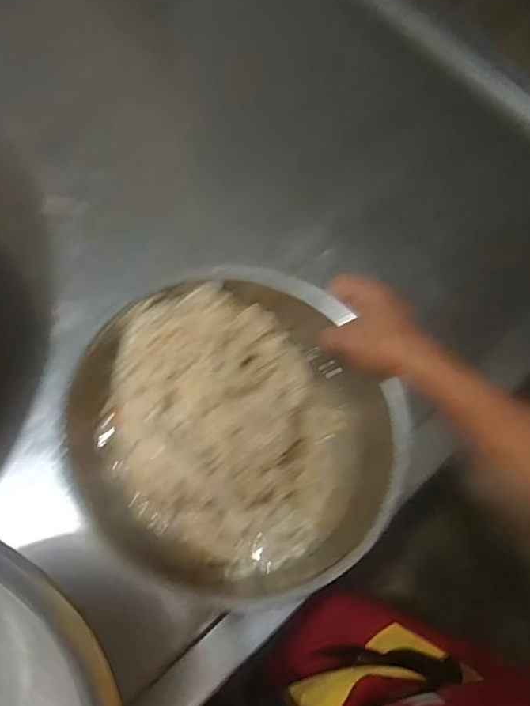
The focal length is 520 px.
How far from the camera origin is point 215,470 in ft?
1.587

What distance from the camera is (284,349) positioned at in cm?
59.7

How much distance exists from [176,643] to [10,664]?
23.5 cm

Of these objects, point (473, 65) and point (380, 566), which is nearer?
point (473, 65)

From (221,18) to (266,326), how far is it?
2.612 feet

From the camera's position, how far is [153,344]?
0.526m

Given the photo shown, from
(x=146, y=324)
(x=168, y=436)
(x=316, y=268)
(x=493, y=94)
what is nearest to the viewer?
(x=168, y=436)

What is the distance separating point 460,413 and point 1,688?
0.425 metres

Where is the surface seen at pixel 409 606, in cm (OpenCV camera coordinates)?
(32.7, 58.1, 113.7)

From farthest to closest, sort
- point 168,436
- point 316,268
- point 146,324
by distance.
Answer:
point 316,268, point 146,324, point 168,436

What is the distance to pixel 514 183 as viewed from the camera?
35.81 inches

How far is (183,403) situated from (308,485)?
0.185 m

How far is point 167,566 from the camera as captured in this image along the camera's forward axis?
48.1cm

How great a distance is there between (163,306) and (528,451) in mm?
356

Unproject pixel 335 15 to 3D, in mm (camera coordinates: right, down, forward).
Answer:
(106, -539, 1028)

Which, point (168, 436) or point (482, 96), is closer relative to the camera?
point (168, 436)

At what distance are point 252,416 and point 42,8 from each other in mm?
1112

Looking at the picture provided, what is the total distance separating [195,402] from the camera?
0.483 m

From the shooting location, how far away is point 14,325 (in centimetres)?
75.3

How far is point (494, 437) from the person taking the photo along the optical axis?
0.461m

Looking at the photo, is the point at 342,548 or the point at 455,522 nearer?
the point at 342,548

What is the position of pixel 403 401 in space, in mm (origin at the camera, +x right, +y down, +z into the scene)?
(133, 54, 536)

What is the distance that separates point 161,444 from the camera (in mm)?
478
